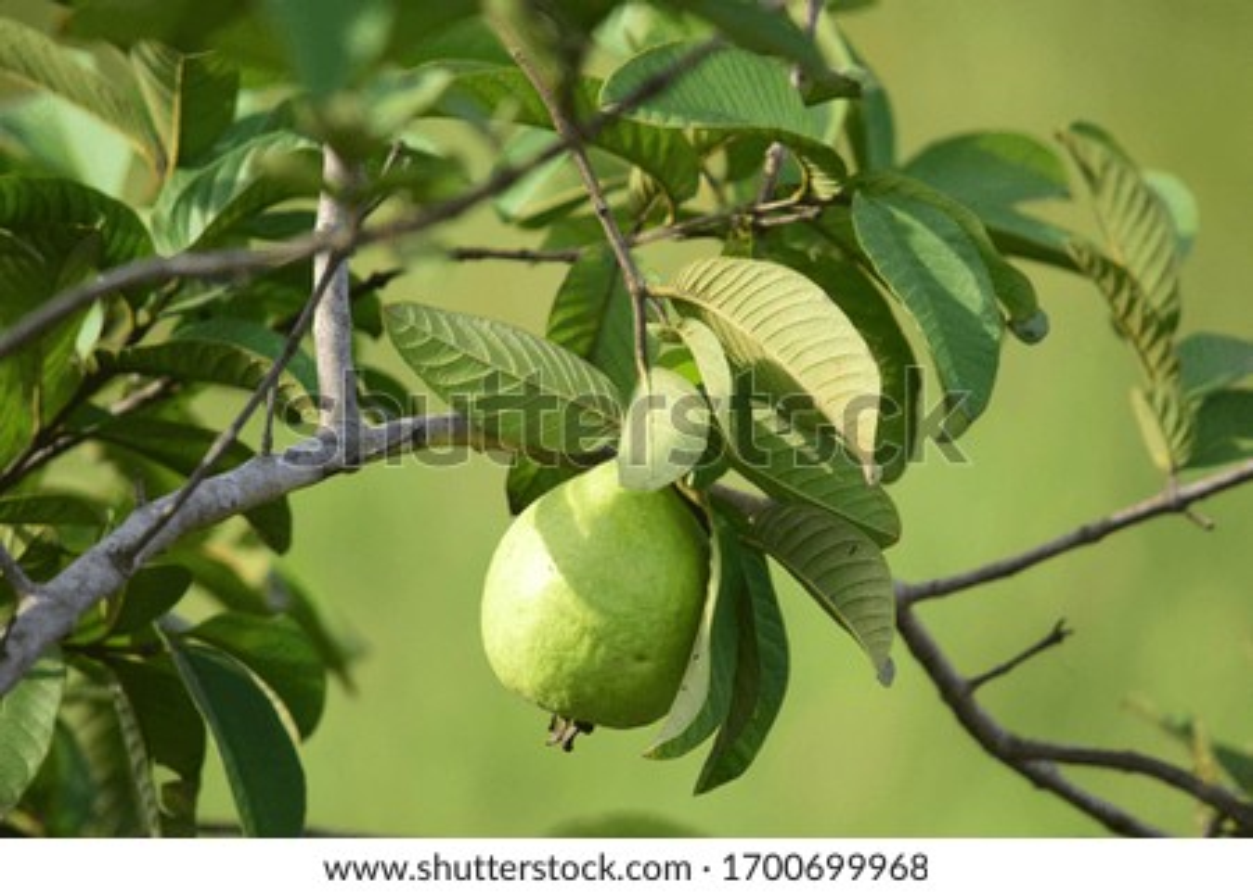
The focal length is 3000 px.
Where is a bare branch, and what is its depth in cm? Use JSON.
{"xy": [597, 210], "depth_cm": 92.1}
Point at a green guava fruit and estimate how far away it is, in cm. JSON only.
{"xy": [597, 602], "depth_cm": 88.2}
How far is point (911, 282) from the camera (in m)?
0.953
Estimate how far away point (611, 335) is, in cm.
105.0
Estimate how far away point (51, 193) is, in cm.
101.5
